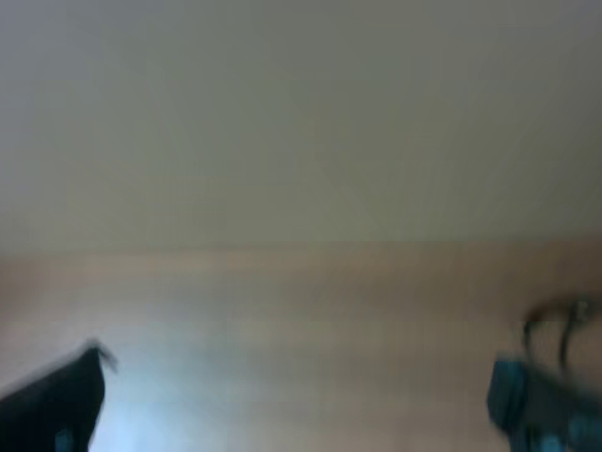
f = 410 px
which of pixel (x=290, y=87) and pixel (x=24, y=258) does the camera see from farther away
pixel (x=24, y=258)

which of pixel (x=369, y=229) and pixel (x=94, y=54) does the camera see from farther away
pixel (x=369, y=229)

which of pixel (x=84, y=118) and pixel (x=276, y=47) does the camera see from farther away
pixel (x=84, y=118)

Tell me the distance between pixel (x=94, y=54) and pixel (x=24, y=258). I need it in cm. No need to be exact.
approx. 56 centimeters

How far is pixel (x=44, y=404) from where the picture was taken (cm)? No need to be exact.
approx. 7 centimeters

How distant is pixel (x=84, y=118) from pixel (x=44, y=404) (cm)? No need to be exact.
approx. 59 centimeters

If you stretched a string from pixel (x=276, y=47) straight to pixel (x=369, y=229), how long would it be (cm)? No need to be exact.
approx. 31 centimeters

